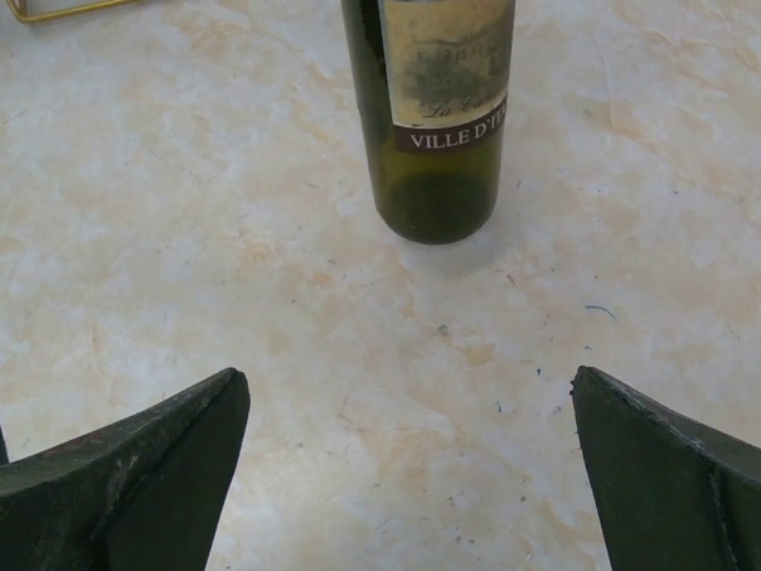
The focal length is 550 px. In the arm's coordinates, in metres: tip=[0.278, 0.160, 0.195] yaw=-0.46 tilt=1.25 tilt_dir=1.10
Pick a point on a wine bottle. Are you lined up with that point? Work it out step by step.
Wine bottle: at (430, 44)
Where the gripper would land, going straight down: (402, 456)
Error right in the picture ≈ 0.006 m
Error up in the picture ≈ 0.135 m
Picture right, in the arm's axes = (cos(yaw), sin(yaw)) = (cos(-0.46), sin(-0.46)) = (0.896, -0.444)
Picture up, in the arm's axes = (-sin(yaw), cos(yaw)) = (0.444, 0.896)
Move = error right · picture right + error up · picture up = 0.006 · (0.896, -0.444) + 0.135 · (0.444, 0.896) = (0.065, 0.118) m
Goal = tip + move = (0.278, 0.160) + (0.065, 0.118) = (0.343, 0.278) m
Distance to move = √(0.065² + 0.118²) = 0.135 m
Lined up (within 0.02 m)? 0.135 ≥ 0.02, so no
